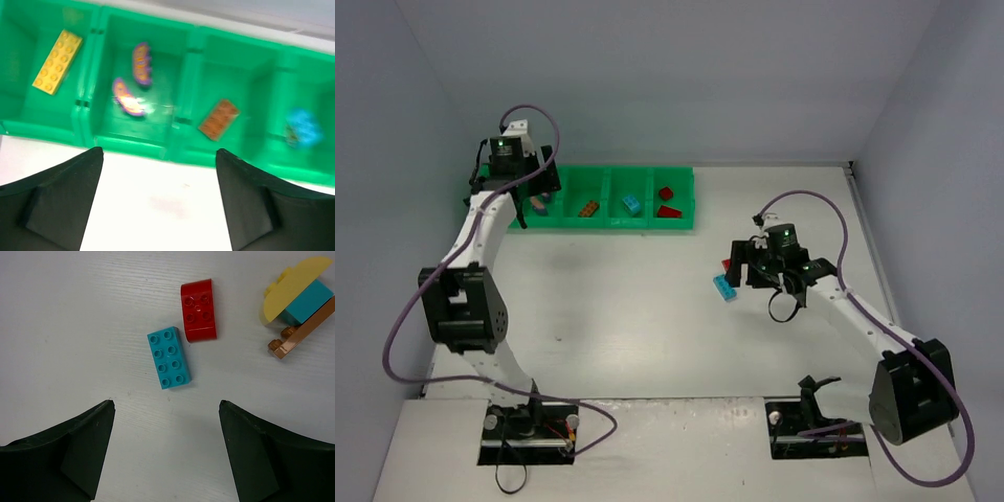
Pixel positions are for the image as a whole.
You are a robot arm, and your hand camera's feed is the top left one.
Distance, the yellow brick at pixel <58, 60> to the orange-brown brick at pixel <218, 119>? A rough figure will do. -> Around 26 centimetres, point to point.
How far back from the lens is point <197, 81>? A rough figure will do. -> Point <197, 81> sits about 25 centimetres away.
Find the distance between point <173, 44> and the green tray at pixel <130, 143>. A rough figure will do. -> 15 centimetres
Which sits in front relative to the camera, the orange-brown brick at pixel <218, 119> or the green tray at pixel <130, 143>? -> The green tray is closer to the camera.
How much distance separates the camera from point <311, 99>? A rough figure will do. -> About 34 centimetres.
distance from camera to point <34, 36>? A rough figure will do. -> Somewhere near 30 centimetres.
